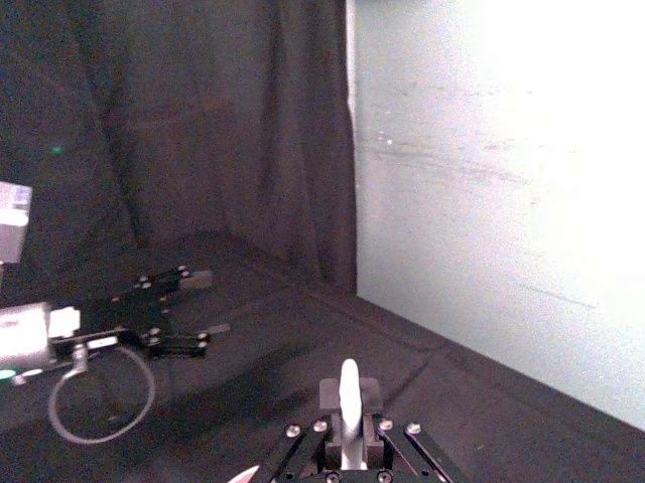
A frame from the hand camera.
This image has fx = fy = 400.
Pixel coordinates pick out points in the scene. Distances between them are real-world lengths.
(1) Give an estimate of the distance between point (301, 334) and point (602, 84).
Solution: 55.4 cm
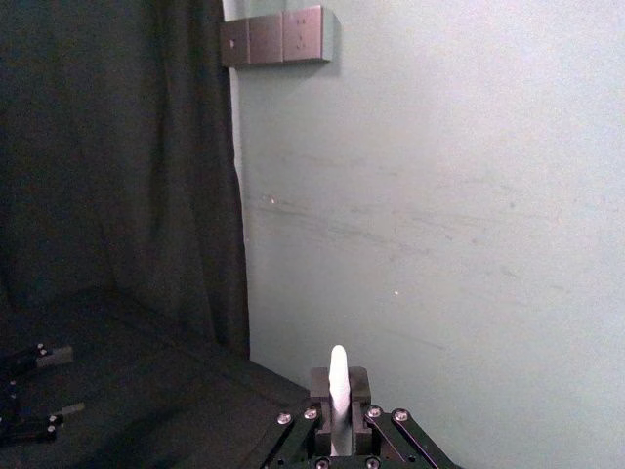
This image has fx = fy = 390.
(2) Give an estimate of the distance between point (231, 28) and point (455, 86).
Solution: 48.1 cm
